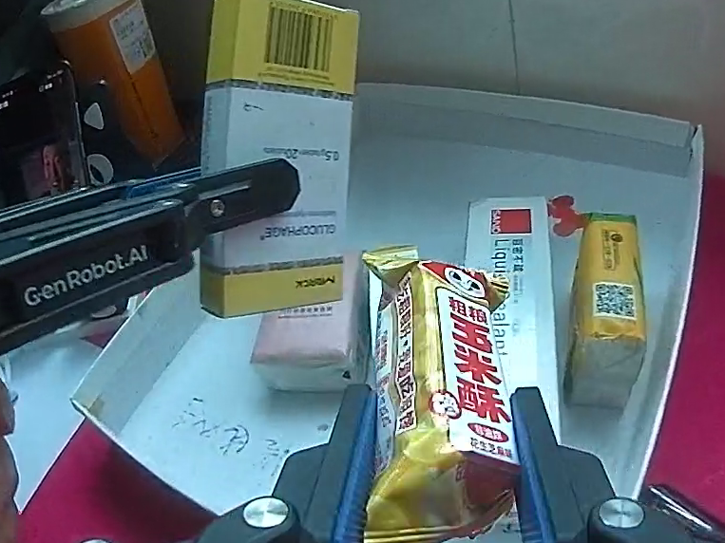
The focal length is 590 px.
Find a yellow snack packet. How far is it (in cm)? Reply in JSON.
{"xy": [447, 461], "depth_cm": 9.3}
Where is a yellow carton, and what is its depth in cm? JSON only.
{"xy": [283, 54], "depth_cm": 19.3}
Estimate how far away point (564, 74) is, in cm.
37.3
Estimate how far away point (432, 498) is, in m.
0.093
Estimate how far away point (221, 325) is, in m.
0.320
